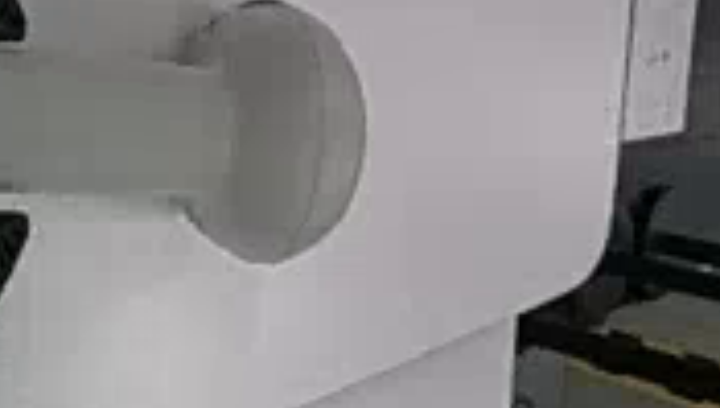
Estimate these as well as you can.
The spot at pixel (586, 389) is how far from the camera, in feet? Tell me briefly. It's about 7.5 feet away.
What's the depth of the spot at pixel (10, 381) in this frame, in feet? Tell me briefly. Looks like 0.8 feet.
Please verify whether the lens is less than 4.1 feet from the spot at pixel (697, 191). no
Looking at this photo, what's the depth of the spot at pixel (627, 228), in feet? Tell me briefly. It's about 7.7 feet away.
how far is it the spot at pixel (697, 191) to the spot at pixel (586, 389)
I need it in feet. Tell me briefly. Looks like 2.8 feet.
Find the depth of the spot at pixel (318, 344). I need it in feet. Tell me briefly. 1.1 feet or so.
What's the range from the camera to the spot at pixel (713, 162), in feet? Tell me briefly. About 9.4 feet from the camera.
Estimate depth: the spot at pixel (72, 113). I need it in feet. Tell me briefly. Approximately 0.6 feet.
